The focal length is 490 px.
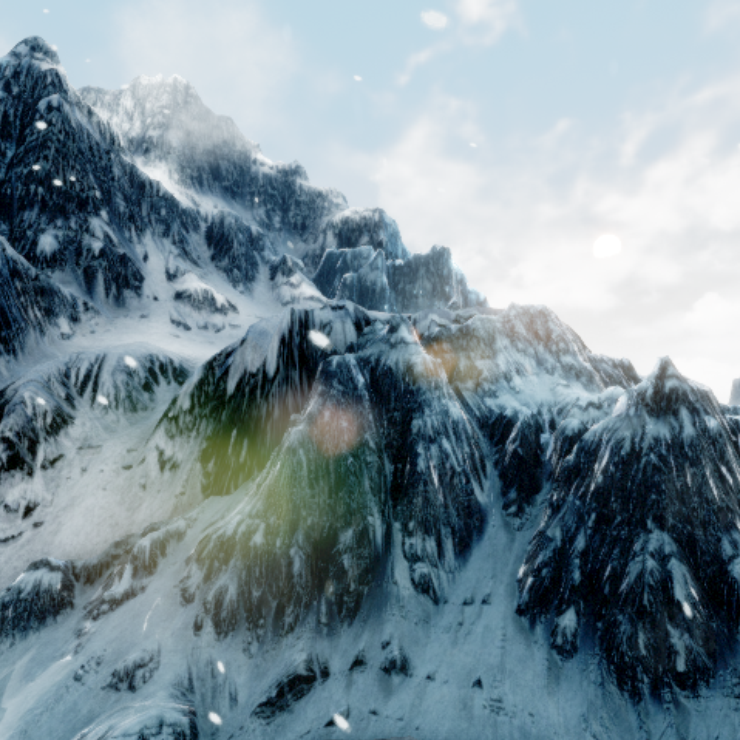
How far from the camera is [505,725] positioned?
3493 millimetres

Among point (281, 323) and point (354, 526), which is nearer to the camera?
point (354, 526)

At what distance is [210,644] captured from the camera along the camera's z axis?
4640 millimetres

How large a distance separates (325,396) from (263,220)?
27.9 metres

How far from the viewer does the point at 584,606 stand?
4.09 meters

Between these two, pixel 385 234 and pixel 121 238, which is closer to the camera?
pixel 121 238

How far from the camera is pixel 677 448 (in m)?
4.54

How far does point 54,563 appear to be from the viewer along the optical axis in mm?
5690

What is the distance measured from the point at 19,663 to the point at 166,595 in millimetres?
1374

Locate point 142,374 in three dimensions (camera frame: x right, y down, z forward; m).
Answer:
(-4.25, 0.11, 9.55)

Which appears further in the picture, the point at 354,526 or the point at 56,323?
the point at 56,323

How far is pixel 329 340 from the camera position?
309 inches

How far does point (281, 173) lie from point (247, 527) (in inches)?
1365

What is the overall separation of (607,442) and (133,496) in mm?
6034

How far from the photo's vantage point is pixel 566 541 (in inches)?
182

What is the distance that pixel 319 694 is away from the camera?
4120 millimetres

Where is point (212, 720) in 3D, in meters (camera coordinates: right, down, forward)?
(-1.27, 2.85, 3.96)

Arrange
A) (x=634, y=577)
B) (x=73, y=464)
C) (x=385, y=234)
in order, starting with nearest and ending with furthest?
1. (x=634, y=577)
2. (x=73, y=464)
3. (x=385, y=234)

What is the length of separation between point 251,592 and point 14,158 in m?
18.8

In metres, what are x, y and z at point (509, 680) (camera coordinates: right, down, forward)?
(1.12, 2.50, 3.82)

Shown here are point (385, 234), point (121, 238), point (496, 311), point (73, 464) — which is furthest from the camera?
point (385, 234)

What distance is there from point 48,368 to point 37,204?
11513 millimetres

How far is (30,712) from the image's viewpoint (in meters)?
4.07
